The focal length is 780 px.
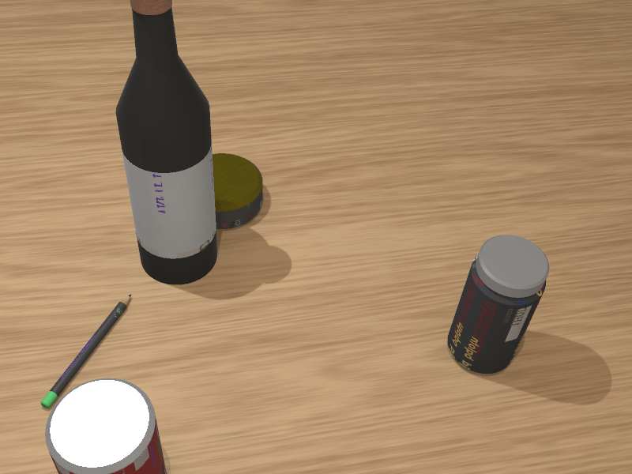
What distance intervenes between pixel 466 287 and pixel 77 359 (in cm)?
34.3

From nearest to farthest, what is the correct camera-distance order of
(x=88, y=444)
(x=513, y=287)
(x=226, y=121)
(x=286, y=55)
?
1. (x=88, y=444)
2. (x=513, y=287)
3. (x=226, y=121)
4. (x=286, y=55)

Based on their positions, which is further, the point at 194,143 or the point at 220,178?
the point at 220,178

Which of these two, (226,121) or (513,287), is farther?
(226,121)

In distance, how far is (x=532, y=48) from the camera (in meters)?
1.05

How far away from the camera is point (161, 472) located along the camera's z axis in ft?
1.90

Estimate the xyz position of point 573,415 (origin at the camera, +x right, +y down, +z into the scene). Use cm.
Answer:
(22.6, 15.7, 68.2)

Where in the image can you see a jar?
(498,303)

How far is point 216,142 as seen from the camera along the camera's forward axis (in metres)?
0.89

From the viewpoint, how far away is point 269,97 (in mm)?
948

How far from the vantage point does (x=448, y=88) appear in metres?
0.98

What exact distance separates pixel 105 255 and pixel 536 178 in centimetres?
48.0

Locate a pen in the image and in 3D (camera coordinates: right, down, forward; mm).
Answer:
(84, 354), at (-204, 103, 684)

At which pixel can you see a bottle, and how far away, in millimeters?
(167, 153), 623 millimeters

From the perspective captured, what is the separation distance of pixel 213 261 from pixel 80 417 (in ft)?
0.85

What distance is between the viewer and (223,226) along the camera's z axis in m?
0.79

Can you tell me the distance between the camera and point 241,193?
78.9 cm

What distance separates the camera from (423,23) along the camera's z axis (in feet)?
3.53

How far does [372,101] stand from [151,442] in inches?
21.83

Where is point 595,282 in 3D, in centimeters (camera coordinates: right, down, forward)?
(28.3, 4.6, 78.5)
